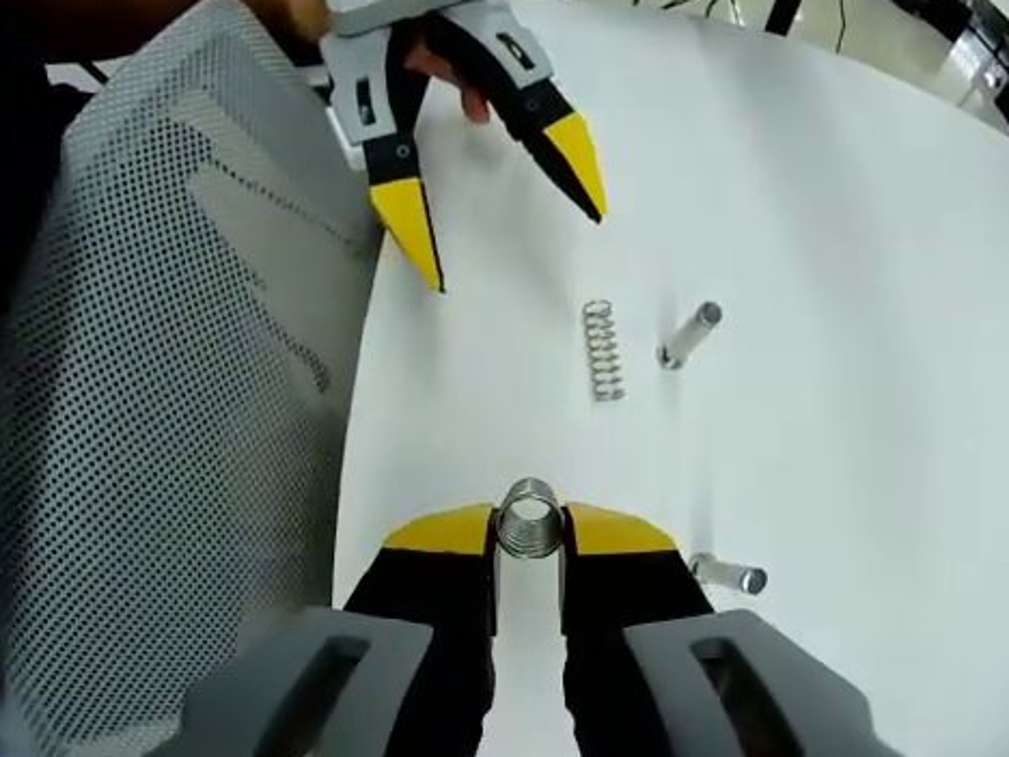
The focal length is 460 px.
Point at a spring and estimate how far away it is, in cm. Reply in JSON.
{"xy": [598, 322], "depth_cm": 24.5}
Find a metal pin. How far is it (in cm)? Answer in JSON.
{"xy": [690, 337], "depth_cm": 19.9}
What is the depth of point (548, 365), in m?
0.235
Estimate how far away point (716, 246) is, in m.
0.267
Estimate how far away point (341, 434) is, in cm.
26.7
